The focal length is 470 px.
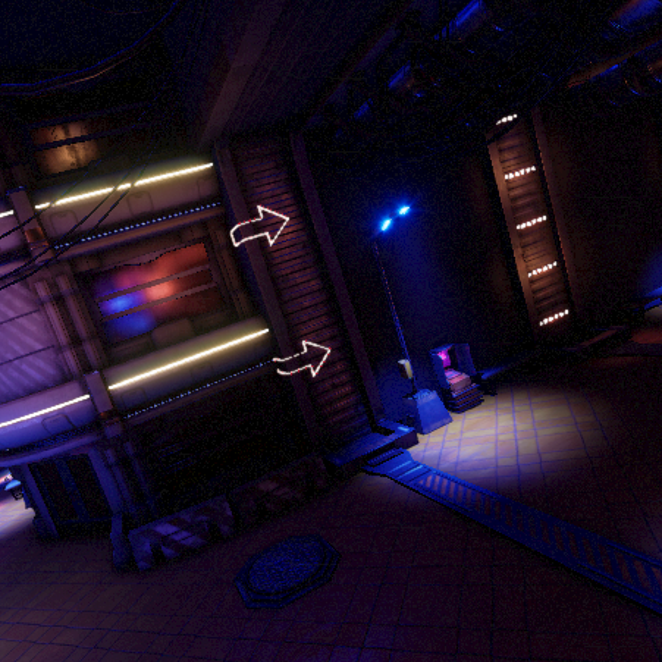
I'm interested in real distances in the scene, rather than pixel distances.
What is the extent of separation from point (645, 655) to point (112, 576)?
10386 mm

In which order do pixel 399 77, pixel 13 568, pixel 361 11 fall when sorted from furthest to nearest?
1. pixel 13 568
2. pixel 399 77
3. pixel 361 11

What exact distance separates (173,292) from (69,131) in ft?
16.3

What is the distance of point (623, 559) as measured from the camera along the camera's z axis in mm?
6988

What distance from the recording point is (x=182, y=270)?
44.2 ft

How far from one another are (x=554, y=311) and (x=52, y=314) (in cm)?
1617

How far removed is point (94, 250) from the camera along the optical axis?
11.8 metres

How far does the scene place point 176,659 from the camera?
7221mm

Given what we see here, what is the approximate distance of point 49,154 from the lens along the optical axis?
1206 cm

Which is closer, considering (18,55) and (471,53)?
(471,53)

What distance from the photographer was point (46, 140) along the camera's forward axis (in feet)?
39.5

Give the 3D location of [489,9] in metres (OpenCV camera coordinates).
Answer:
(2.60, -5.37, 8.71)

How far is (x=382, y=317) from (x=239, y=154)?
6.25 m

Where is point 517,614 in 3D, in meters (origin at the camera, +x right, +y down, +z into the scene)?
(2.56, 3.96, 6.55)

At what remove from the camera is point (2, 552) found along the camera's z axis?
13.8 meters

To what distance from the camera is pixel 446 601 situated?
710 cm

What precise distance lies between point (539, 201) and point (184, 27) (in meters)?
12.5

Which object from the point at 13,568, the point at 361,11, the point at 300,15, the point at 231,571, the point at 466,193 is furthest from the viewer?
the point at 466,193

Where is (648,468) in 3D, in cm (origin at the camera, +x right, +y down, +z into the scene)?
(578, 259, 917)

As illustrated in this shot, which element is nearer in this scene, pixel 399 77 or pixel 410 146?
pixel 399 77

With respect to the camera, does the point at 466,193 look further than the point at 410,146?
Yes

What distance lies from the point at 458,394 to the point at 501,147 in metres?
8.41

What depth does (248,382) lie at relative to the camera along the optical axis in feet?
45.6
